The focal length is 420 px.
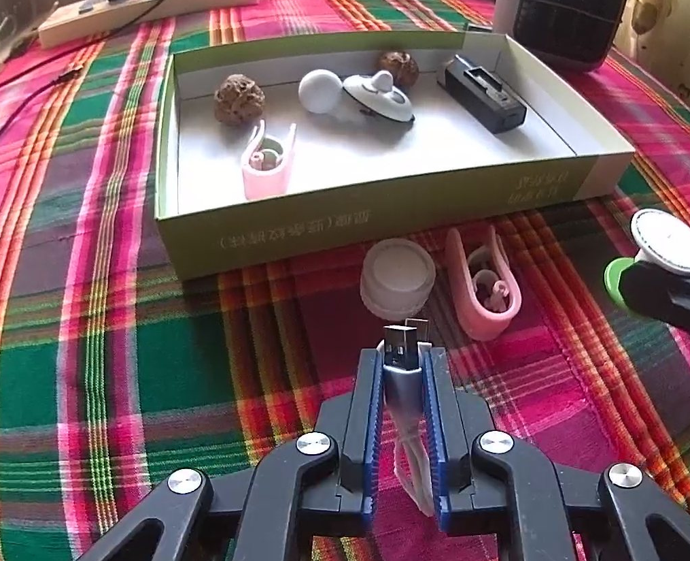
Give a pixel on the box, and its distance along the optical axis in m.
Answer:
(374, 217), 0.167 m

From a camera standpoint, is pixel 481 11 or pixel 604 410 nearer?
pixel 604 410

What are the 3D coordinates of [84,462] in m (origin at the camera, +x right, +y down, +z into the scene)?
(-0.096, 0.066, 0.120)

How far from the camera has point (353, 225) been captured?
0.546 ft

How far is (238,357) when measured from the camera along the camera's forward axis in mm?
149

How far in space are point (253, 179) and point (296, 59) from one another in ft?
0.38

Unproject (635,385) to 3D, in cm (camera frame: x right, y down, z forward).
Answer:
(12.3, 4.8, 14.5)

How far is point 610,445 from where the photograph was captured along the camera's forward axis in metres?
0.13

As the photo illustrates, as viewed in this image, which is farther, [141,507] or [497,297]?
[497,297]

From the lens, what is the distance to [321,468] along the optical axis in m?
0.08

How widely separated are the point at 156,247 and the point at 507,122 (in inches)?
8.24

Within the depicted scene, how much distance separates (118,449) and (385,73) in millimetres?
222

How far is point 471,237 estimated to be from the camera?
18.7cm

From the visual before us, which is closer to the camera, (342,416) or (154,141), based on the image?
(342,416)

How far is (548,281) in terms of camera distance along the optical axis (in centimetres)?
17.5

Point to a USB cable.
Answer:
[402,377]

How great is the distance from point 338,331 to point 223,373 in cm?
4.6

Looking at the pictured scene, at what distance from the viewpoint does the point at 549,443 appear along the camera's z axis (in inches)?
5.21

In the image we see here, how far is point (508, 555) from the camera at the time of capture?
0.06 m
